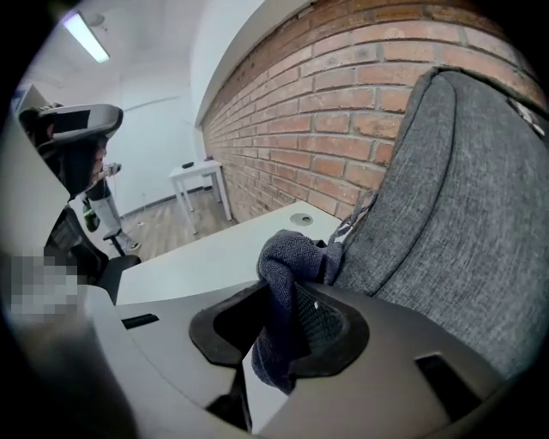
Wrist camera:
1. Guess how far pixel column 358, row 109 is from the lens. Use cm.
That's 21.3 cm.
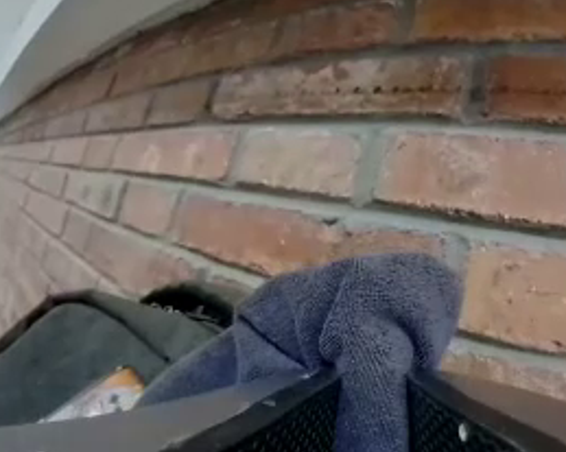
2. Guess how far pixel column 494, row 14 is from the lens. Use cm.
That's 15.8 cm.
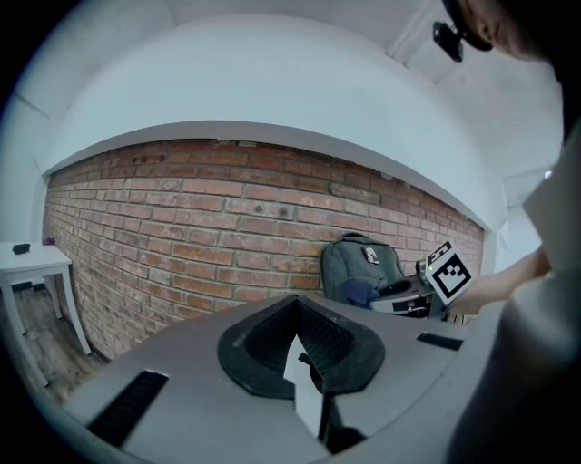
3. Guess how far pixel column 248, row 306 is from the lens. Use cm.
That's 8.7 cm.
